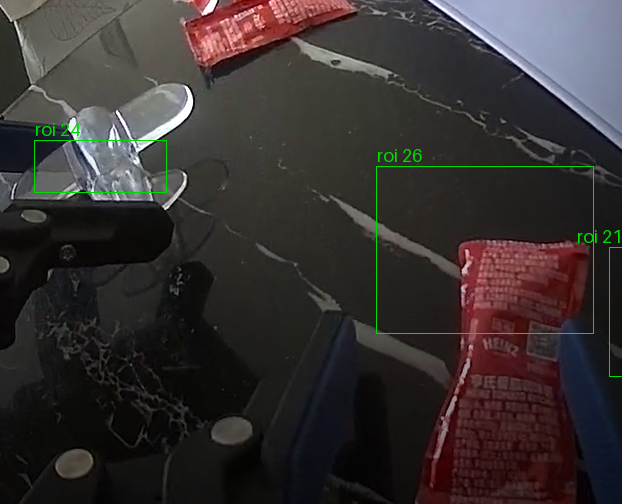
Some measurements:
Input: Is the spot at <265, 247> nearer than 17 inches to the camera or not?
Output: Yes.
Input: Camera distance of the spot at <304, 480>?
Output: 3.2 inches or so.
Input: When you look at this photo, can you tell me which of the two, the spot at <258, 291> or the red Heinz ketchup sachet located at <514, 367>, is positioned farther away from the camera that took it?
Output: I'd go with the spot at <258, 291>.
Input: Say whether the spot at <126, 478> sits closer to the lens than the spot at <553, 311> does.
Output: Yes.
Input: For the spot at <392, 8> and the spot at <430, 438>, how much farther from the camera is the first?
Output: 4.1 inches behind.
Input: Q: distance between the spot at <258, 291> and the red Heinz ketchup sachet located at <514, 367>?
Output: Just about 3.0 inches.
